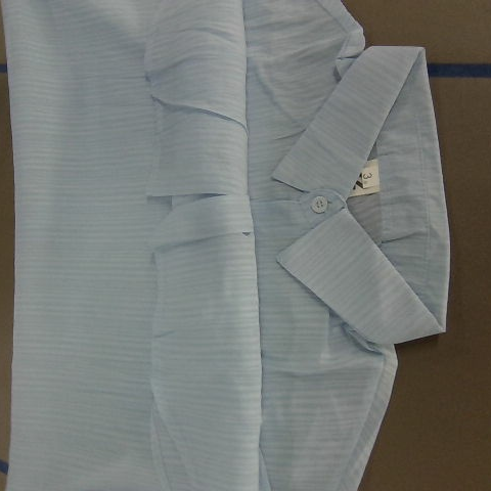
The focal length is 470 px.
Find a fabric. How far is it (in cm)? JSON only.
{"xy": [215, 302], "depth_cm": 33.7}
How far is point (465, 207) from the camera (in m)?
0.315
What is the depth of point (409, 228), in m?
0.321
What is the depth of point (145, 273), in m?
0.383
